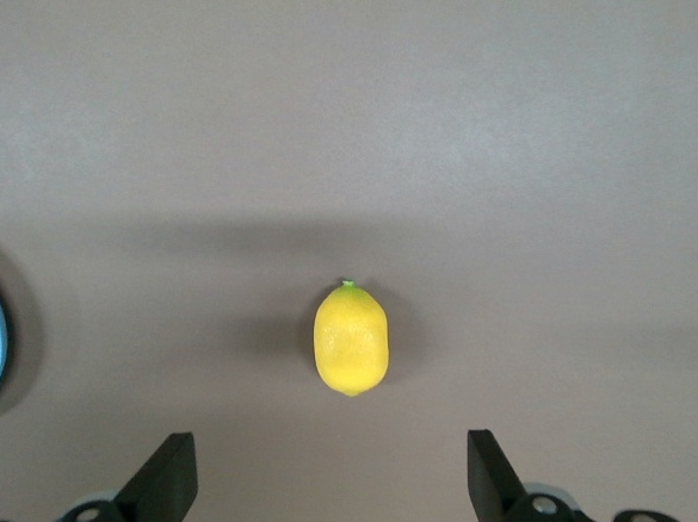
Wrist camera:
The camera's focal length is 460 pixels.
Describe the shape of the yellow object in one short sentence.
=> It is a rounded oval with slightly pointed ends.
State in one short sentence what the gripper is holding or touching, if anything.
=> The gripper is not holding anything.
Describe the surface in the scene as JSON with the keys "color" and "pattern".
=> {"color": "grey", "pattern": "plain"}
How far does pixel (523, 303) lie from the point of view of this shot? No need to be exact.
=> 39 centimeters.
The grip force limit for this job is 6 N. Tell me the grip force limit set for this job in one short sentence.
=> The grip force limit is 6 N.
Work out how far the lemon near (351, 341) is from the camera's viewpoint. No need to be exact.
=> 34 centimeters.
